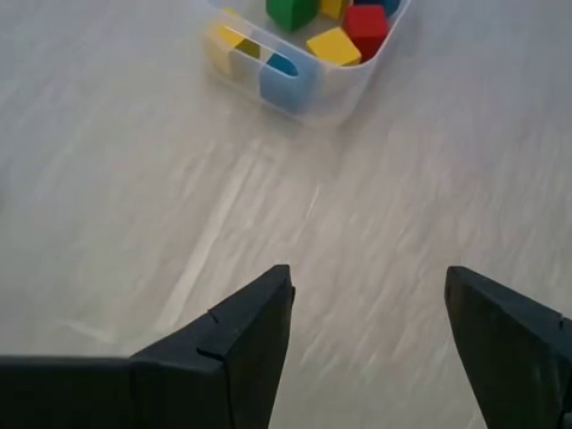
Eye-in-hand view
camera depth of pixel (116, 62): 302 mm
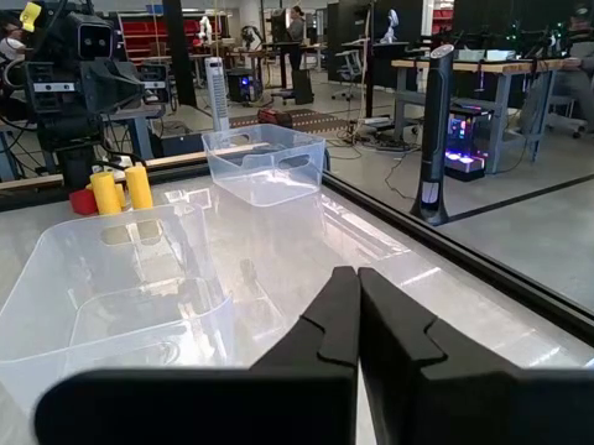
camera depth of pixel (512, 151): 3914 mm
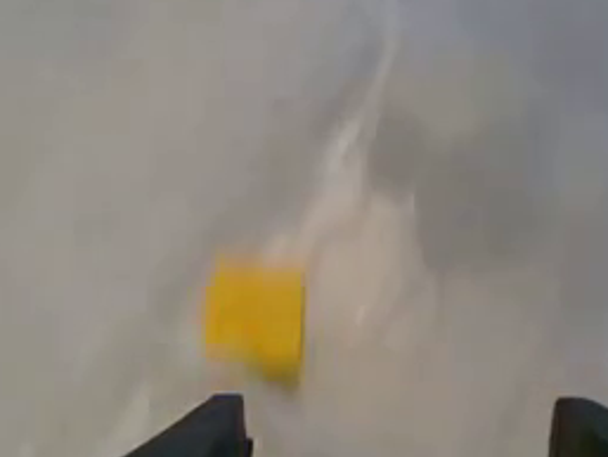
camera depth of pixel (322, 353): 259 mm
